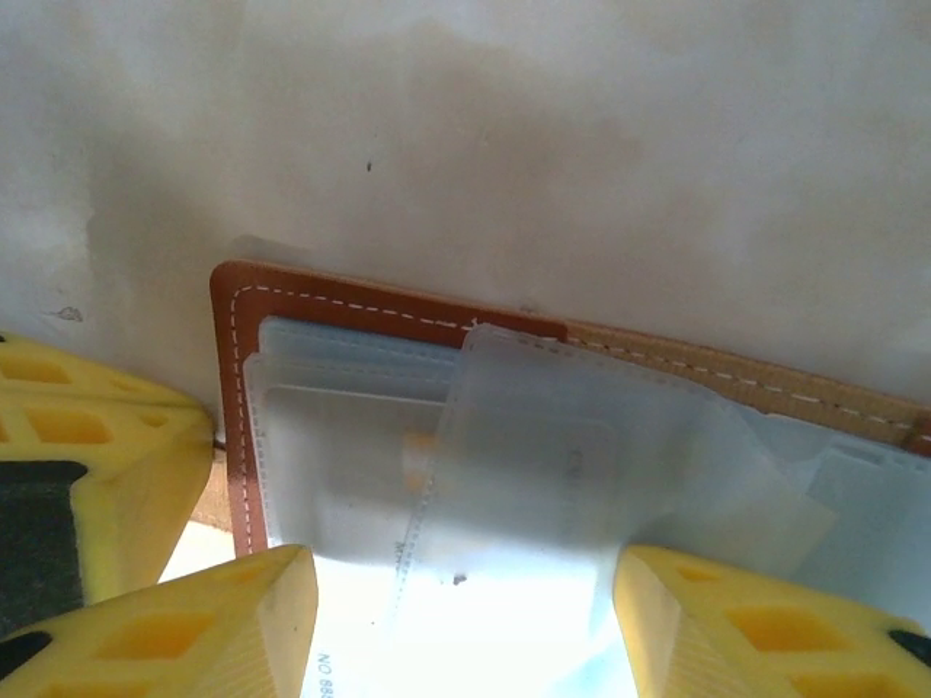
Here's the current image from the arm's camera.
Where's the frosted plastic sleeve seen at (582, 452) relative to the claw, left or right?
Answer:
right
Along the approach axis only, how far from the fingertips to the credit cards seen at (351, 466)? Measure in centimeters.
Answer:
0.8 centimeters ahead.
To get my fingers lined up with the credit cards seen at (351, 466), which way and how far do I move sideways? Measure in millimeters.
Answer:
Estimate: 19 millimeters to the left.
